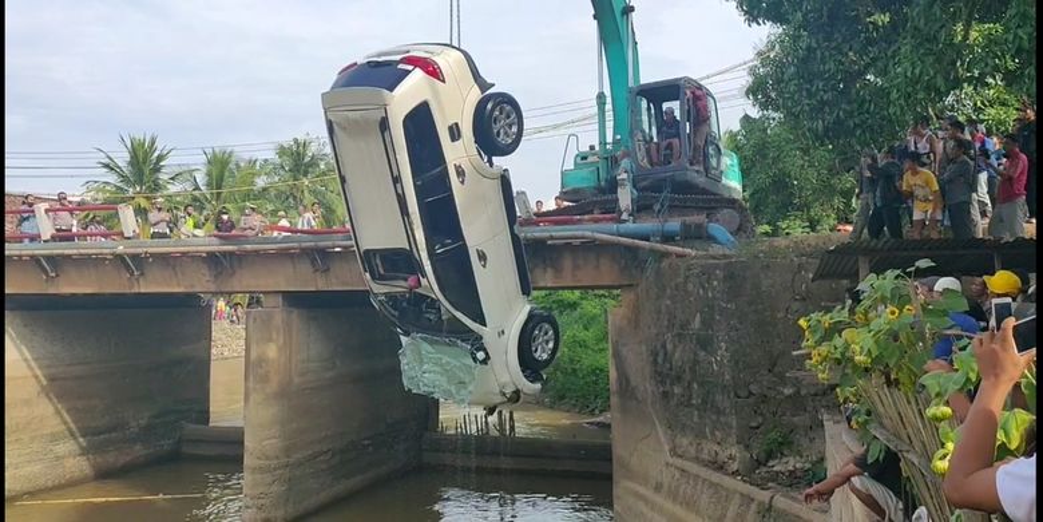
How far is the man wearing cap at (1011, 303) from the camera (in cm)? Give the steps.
Edges: (1002, 269), (1018, 319)
True span ≈ 26.4 cm
Span in the image = √((1018 − 1002)² + (319 − 269)²) = 52 px
Focal length ≈ 810 px
Depth = focal length × true span ÷ span in the image = 810 × 26.4 ÷ 52 = 411.2 cm
